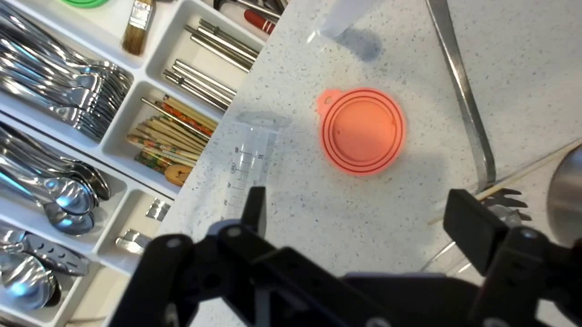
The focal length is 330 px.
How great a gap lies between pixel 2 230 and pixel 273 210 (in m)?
0.392

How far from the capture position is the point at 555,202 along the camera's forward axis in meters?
0.378

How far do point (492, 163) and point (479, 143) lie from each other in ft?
0.098

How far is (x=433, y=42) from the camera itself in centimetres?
34.9

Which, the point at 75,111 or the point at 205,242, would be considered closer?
the point at 205,242

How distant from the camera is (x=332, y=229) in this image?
0.369 meters

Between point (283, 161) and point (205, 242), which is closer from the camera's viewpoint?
point (205, 242)

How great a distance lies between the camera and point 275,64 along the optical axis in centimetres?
33.3

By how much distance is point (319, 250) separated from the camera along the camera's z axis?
0.371 m

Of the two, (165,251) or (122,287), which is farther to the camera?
(122,287)

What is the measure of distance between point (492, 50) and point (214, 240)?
1.228 feet

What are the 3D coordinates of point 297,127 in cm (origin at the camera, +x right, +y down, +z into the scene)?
(0.4, -3.8, 34.6)

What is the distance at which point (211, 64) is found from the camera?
473 mm

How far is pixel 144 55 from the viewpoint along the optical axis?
18.19 inches

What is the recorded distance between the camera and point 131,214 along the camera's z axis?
1.619ft

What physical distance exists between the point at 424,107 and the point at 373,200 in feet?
0.374

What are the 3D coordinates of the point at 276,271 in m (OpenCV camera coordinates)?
(-0.004, 0.028, 0.087)

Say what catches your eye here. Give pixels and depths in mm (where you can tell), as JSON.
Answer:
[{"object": "pink lid", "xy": [362, 131], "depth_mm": 351}, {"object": "clear graduated syringe barrel", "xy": [245, 167]}, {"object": "pale kitchen counter", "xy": [318, 227], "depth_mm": 366}]
